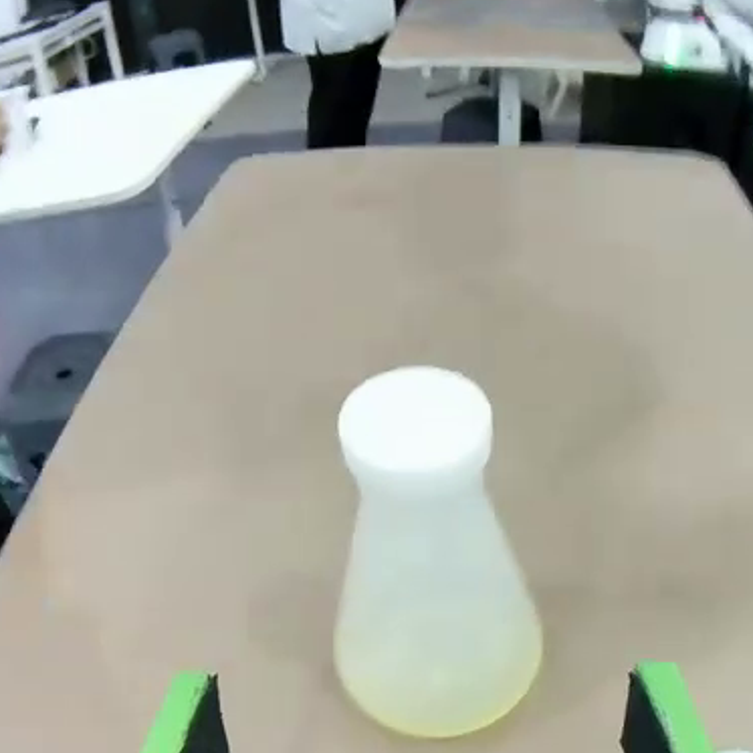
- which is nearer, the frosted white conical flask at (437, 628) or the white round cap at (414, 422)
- the white round cap
